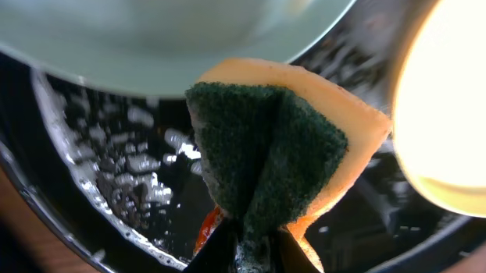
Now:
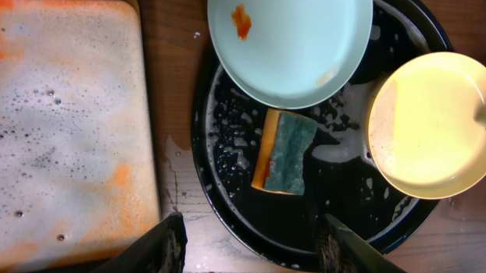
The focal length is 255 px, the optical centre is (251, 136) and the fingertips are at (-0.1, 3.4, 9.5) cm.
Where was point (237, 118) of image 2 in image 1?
[120, 121]
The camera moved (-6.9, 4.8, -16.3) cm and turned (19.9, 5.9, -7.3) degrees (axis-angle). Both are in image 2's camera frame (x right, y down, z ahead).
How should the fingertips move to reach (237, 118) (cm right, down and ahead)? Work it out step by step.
Match in image 1: (120, 121)
Lens distortion: small
Without the rotation = (120, 121) rotated by (-19.9, -5.9, 7.3) degrees = (77, 193)
Disparity in x = 77 - 237 = -160 px
Pixels from centre = 77 - 251 = -174 px
Depth = (focal length * move right - pixels from centre * move ahead) / disparity = (255 * (-6.9) - (-174) * (-16.3)) / (-160) = (-1759.5 - 2836.2) / (-160) = -4595.7 / (-160) = 28.7 cm
Right of the camera = (x - centre x) * depth / focal length = (237 - 251) * 28.7 / 255 = -1.6 cm
Down from the camera = (y - centre y) * depth / focal length = (118 - 136) * 28.7 / 255 = -2.0 cm
Offset = (right, down, depth) - fingertips = (-1.6, -2.0, 28.7) - (-0.1, 3.4, 9.5) = (-1.5, -5.4, 19.2) cm
Between the fingers? no
